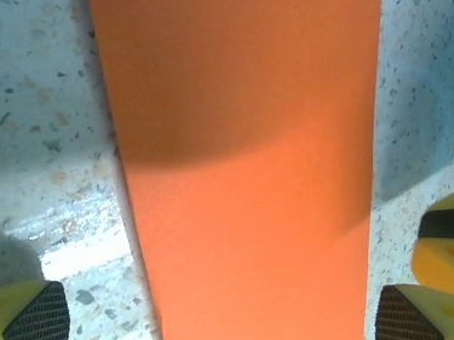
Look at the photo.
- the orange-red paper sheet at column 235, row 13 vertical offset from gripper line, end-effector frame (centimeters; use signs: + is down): -4.8
